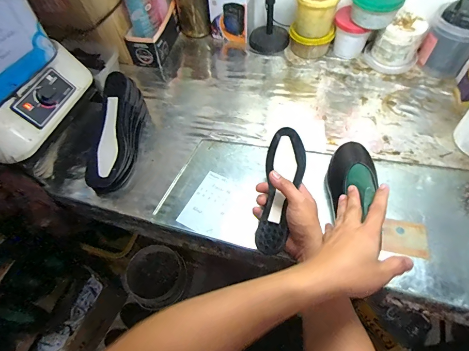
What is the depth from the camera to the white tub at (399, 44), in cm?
74.0
